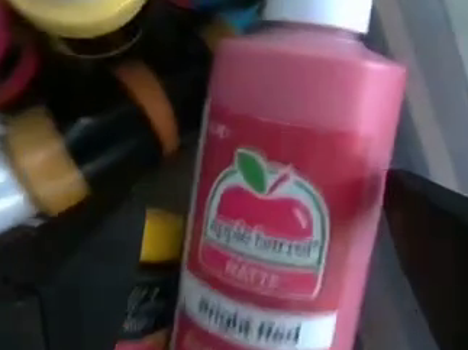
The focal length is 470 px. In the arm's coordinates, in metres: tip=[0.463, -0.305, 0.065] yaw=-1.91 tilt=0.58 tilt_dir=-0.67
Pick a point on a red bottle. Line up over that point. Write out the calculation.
Red bottle: at (286, 194)
Spot straight below the gripper: (273, 187)
Gap right in the image ≈ 0.001 m
Gap up in the image ≈ -0.002 m
Image right, in the arm's axes = (cos(yaw), sin(yaw)) = (cos(-1.91), sin(-1.91)) = (-0.333, -0.943)
Image up, in the arm's axes = (-sin(yaw), cos(yaw)) = (0.943, -0.333)
Move = gap right × image right + gap up × image up = 0.001 × (-0.333, -0.943) + (-0.002) × (0.943, -0.333) = (-0.002, 0.000) m
Goal = tip + move = (0.463, -0.305) + (-0.002, 0.000) = (0.461, -0.305) m
Length of the move = √((-0.002)² + 0.000²) = 0.002 m
Lined up before the move (within 0.02 m)? 0.002 < 0.02, so yes
